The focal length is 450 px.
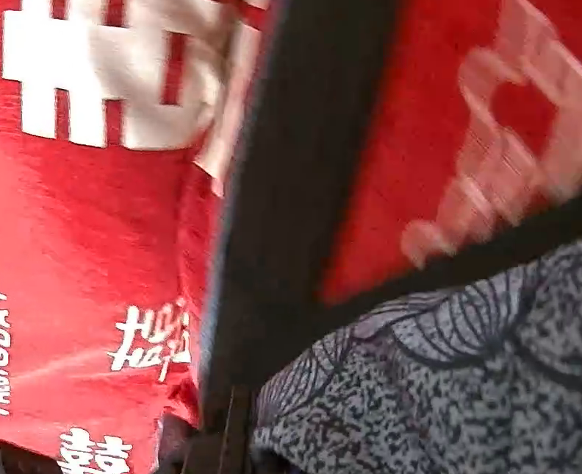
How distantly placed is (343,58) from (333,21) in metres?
0.027

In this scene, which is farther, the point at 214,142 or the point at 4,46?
the point at 214,142

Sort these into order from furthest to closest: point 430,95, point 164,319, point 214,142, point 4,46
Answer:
point 164,319, point 214,142, point 4,46, point 430,95

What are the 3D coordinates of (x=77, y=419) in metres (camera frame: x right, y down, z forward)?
(-0.358, 0.300, 0.652)

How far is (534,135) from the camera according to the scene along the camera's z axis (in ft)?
0.527

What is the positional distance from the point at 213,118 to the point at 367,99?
0.233 m

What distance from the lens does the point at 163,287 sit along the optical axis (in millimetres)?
539

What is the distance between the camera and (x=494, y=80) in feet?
0.574

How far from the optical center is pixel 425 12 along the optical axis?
20.2 centimetres

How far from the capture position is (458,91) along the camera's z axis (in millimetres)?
193

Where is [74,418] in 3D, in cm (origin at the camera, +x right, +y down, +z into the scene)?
(-36.2, 29.7, 65.0)

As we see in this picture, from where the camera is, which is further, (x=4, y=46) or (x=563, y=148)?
(x=4, y=46)

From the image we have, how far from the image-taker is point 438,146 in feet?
0.679

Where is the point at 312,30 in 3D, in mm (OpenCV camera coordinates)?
(16, -138, 279)

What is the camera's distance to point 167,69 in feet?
1.246

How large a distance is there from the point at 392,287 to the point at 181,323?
439mm

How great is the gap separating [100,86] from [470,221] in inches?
13.03

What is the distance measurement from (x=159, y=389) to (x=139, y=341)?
13.1 centimetres

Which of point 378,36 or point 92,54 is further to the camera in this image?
point 92,54

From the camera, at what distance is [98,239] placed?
1.514 ft

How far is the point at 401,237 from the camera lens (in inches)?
9.15

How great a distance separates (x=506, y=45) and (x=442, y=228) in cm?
9.2

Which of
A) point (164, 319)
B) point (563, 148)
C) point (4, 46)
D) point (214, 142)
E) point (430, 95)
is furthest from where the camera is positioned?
point (164, 319)
